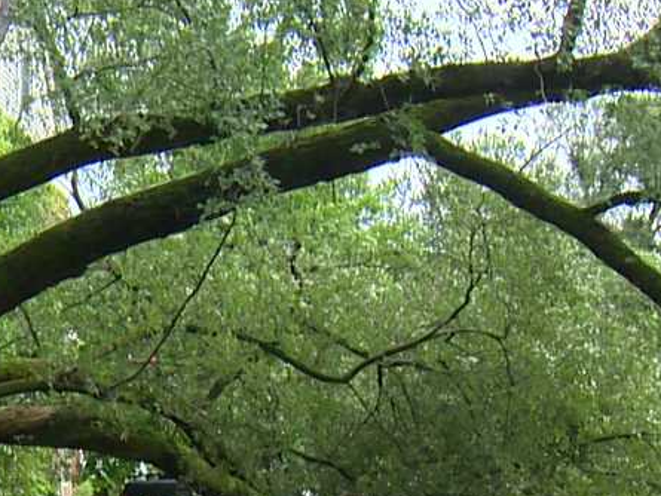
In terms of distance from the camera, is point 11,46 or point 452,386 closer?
point 11,46

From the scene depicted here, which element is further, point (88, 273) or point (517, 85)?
point (88, 273)

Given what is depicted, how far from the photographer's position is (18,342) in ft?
55.7

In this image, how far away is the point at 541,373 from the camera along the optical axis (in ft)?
58.4

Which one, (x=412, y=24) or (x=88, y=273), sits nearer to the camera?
(x=412, y=24)

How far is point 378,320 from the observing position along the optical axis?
704 inches

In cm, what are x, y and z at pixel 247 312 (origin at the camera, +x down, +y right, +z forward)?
(65, -84, 1694)

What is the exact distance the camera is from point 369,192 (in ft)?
102

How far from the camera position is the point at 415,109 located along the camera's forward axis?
38.4ft

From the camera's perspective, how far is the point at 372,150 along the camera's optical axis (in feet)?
39.2

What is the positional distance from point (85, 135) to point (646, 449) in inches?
356

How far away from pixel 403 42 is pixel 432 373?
7353 mm

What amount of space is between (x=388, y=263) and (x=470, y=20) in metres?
6.96

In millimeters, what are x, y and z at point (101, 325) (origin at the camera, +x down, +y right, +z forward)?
(768, -2255, 16411)

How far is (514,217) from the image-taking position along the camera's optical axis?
16.3 meters

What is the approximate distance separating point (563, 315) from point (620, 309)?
0.59 meters

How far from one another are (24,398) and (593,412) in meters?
6.10

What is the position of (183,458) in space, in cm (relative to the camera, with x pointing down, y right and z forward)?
(220, -154, 1739)

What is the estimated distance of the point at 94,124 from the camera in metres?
11.2

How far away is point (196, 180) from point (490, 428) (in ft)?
21.7

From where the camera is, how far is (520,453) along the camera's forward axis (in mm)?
17801
